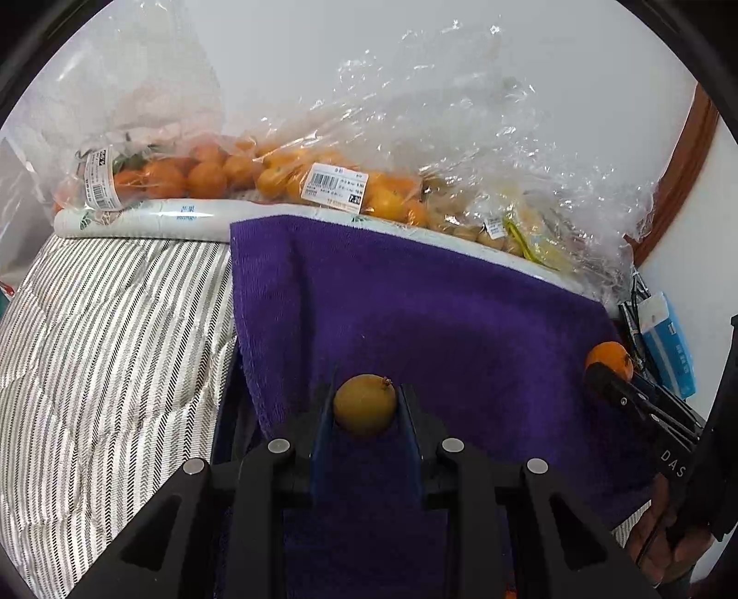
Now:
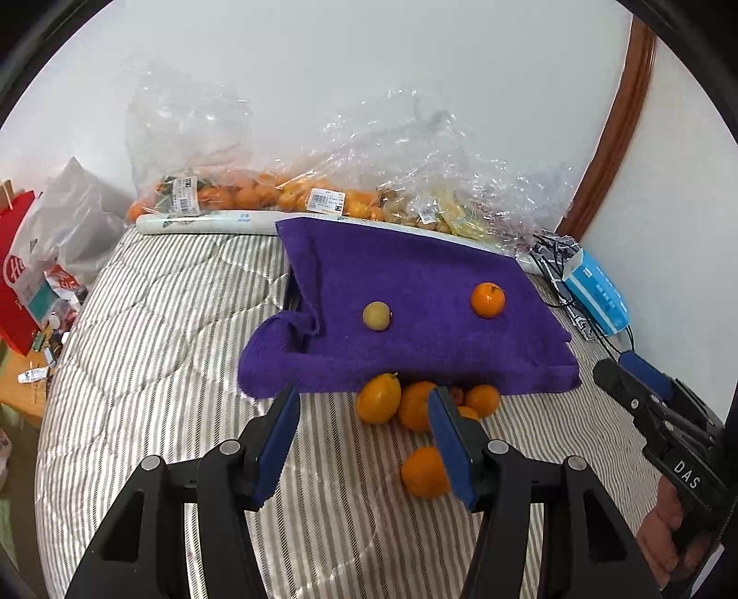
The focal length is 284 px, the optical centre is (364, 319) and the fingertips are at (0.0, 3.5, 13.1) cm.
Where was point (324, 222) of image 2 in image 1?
[325, 227]
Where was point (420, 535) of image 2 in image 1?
out of view
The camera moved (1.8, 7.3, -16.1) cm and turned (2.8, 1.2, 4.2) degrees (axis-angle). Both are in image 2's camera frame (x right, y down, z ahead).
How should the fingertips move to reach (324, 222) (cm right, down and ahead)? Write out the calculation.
Same point in image 1: (325, 227)
Lens distortion: too large to triangulate
Estimated depth: about 33.4 cm
Right of the camera: about -4.9 cm
Down from the camera: about -12.0 cm
From the fingertips = (right, down, depth) - fingertips = (-4.9, -12.0, 33.4) - (0.0, 3.5, 13.1) = (-4.9, -15.5, 20.3) cm
Between the fingers? no
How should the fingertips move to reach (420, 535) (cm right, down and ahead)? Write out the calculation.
Same point in image 1: out of view, so can't triangulate
Estimated depth: about 16.3 cm
Right of the camera: about 4.2 cm
Down from the camera: about 16.0 cm
From the fingertips = (right, down, depth) - fingertips = (4.2, 16.0, 16.3) - (0.0, 3.5, 13.1) = (4.2, 12.5, 3.2) cm
Between the fingers? no
